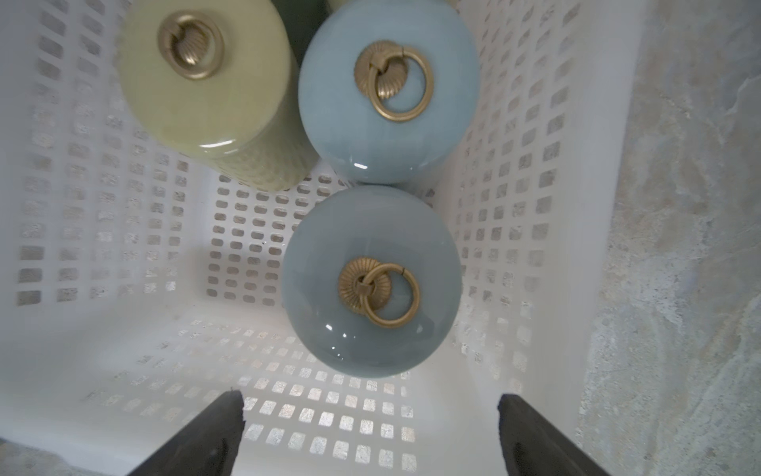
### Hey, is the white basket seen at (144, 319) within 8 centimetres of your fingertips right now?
no

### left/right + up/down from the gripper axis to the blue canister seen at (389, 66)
7 millimetres to the right, then 102 millimetres up

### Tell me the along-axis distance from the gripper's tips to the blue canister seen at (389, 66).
approximately 66 millimetres

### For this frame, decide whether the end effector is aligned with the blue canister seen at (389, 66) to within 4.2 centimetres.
no

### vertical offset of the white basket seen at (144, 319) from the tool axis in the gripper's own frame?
37 millimetres down

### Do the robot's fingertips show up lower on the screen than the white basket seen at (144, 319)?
yes

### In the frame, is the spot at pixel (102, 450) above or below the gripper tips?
below

